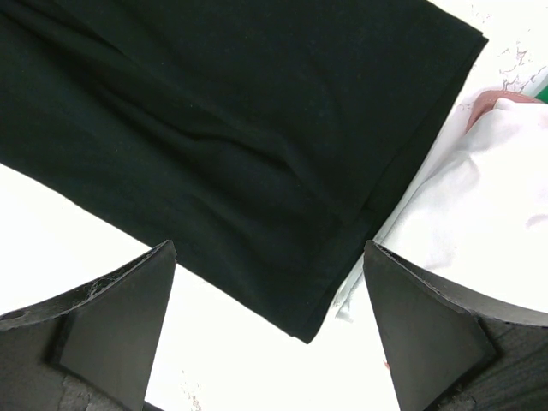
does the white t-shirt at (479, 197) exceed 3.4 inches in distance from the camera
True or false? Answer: true
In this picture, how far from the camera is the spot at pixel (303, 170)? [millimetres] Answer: I'd say 232 millimetres.
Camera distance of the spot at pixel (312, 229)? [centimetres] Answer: 25.0 centimetres or so.
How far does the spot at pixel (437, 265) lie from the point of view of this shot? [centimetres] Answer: Close to 20.4 centimetres.
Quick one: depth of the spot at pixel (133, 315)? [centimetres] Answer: 10.6 centimetres.
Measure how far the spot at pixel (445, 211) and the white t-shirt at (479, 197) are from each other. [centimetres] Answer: Roughly 2.0 centimetres.
